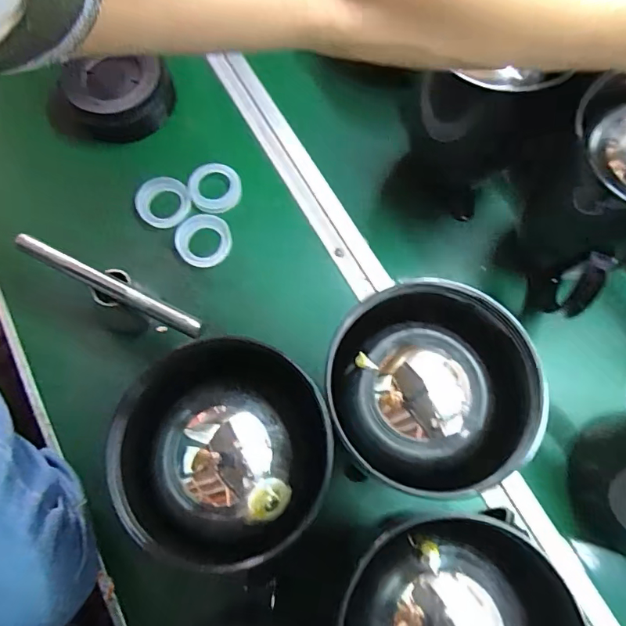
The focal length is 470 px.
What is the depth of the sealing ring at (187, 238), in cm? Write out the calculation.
Opposite edges: (173, 241), (232, 241)
Physical span ≈ 6.4 cm
Apparent span = 232 - 173 = 59 px
Distance from the camera = focal length · physical span / apparent span = 470 · 6.4 / 59 = 51.0 cm
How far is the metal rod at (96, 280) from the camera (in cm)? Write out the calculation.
Opposite edges: (15, 239), (200, 333)
Physical span ≈ 19.2 cm
Apparent span = √((200 - 15)² + (333 - 239)²) = 208 px
Distance from the camera = focal length · physical span / apparent span = 470 · 19.2 / 208 = 43.4 cm
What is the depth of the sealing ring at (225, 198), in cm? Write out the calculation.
Opposite edges: (187, 189), (242, 189)
Physical span ≈ 6.1 cm
Apparent span = 242 - 187 = 55 px
Distance from the camera = focal length · physical span / apparent span = 470 · 6.1 / 55 = 52.1 cm
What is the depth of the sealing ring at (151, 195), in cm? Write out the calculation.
Opposite edges: (133, 202), (191, 203)
Physical span ≈ 6.4 cm
Apparent span = √((191 - 133)² + (203 - 202)²) = 58 px
Distance from the camera = focal length · physical span / apparent span = 470 · 6.4 / 58 = 51.9 cm
